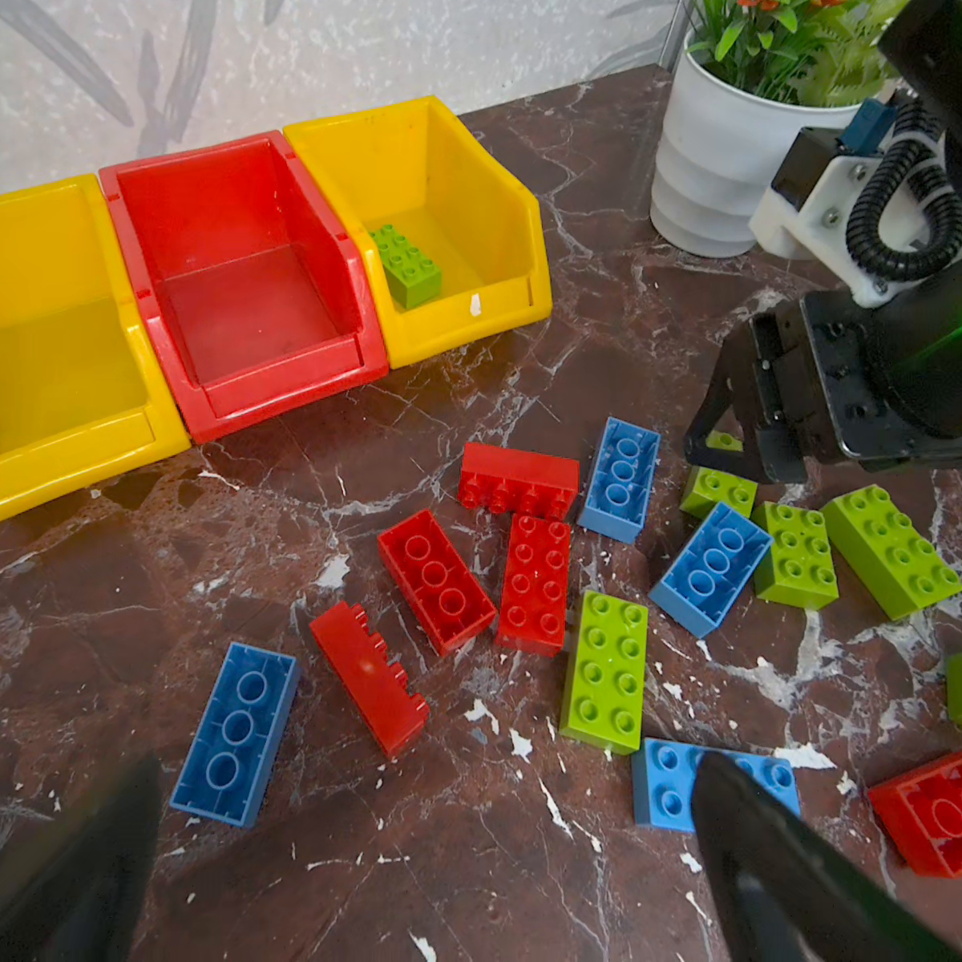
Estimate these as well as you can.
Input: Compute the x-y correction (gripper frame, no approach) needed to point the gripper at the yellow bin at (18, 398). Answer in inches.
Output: 10.1 inches left; 1.0 inches down.
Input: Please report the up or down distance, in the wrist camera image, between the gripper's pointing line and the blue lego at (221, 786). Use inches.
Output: 4.6 inches down.
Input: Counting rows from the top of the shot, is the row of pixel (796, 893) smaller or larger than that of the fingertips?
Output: Larger.
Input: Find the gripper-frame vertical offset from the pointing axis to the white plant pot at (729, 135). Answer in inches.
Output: 4.6 inches up.
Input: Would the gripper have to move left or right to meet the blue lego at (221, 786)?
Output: Left.
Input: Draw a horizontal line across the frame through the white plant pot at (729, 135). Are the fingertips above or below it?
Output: Below.
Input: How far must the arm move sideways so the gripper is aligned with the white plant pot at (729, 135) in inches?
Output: 8.1 inches right.
